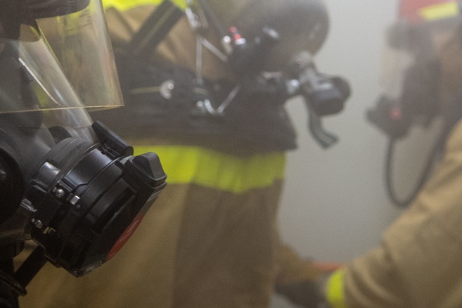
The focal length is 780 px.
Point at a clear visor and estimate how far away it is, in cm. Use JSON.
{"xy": [411, 50], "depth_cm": 172.3}
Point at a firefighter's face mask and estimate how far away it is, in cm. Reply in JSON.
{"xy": [413, 76], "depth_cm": 172.4}
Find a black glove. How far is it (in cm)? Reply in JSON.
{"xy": [304, 294], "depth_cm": 155.9}
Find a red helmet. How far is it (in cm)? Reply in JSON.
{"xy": [460, 3], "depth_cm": 167.0}
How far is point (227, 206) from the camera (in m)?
1.21
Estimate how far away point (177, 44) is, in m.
1.19
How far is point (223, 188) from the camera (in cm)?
119.1
